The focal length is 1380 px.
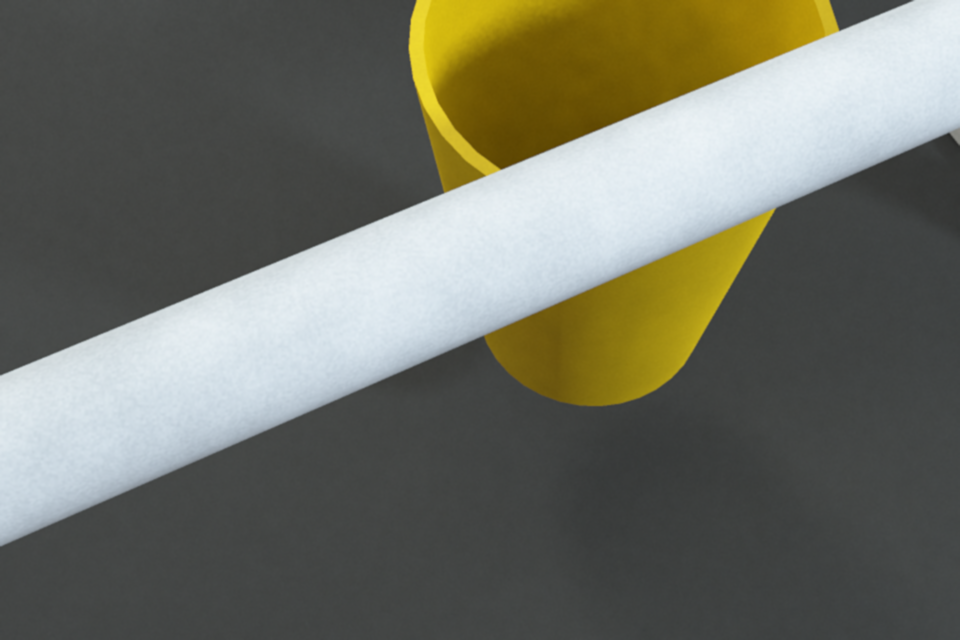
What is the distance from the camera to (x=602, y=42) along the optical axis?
0.35m

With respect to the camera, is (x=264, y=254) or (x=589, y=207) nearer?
(x=589, y=207)

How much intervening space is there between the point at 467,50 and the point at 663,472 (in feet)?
0.50

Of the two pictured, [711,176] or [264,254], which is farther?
[264,254]

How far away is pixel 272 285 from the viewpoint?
228 mm

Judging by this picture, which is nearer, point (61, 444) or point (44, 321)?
point (61, 444)

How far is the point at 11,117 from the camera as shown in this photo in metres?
0.48

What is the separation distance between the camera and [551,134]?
371 mm

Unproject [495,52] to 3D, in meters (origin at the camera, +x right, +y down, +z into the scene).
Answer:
(0.004, -0.065, 0.334)

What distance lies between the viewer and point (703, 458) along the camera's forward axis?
41.6 centimetres

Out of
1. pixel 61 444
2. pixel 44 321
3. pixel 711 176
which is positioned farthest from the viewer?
pixel 44 321

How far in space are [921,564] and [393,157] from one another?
0.21 m

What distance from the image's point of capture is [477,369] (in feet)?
1.41

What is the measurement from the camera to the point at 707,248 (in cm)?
28.8

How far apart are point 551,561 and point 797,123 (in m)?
0.19

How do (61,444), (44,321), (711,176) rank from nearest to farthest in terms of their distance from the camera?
(61,444)
(711,176)
(44,321)

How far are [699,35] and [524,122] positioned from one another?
5.3cm

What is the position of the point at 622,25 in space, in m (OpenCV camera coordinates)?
(0.035, -0.073, 0.342)

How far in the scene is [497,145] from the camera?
0.36 meters

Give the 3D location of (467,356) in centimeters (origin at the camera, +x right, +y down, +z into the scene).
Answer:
(-0.4, 1.1, 43.2)

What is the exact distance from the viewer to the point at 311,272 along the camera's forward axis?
0.23 metres
